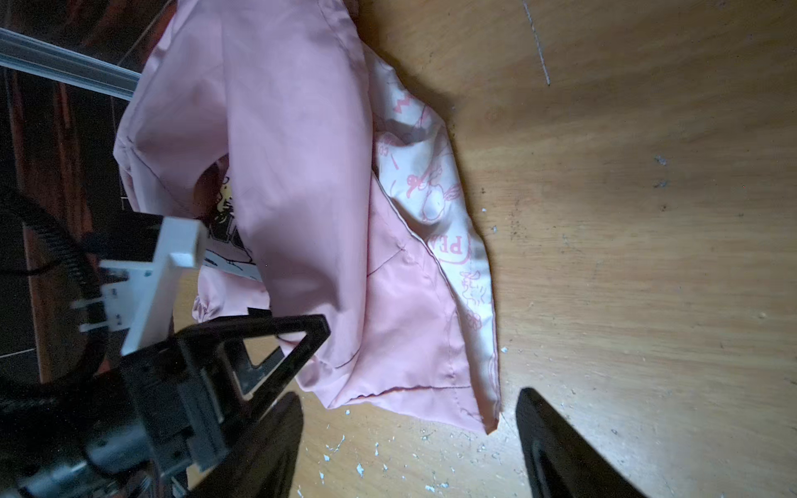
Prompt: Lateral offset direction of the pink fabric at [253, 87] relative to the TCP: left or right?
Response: Left.

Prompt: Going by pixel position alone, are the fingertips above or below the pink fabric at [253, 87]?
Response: Below.

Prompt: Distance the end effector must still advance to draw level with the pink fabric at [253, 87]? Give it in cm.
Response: 18.2 centimeters.

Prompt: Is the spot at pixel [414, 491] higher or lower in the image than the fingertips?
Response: Lower.

